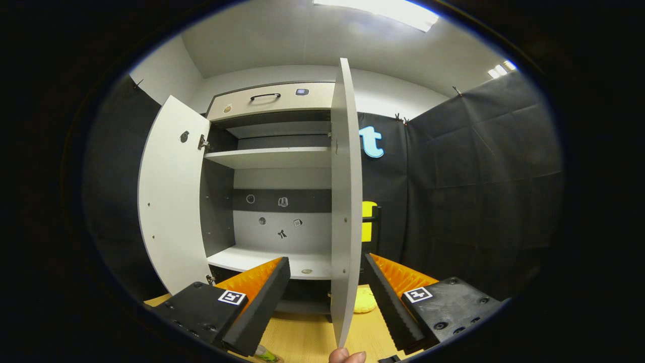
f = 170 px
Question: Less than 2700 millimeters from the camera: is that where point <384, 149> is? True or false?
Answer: true

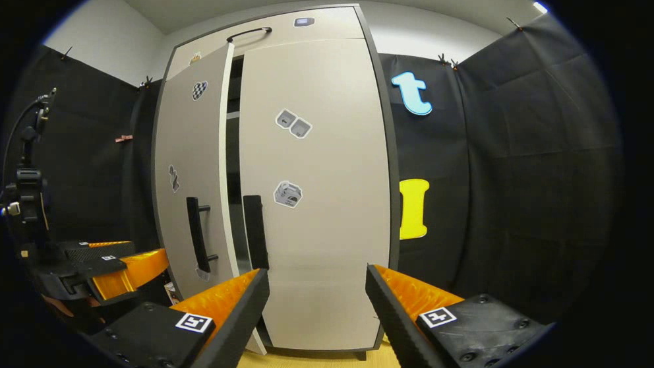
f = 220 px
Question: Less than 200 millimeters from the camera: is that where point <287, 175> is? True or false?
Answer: false

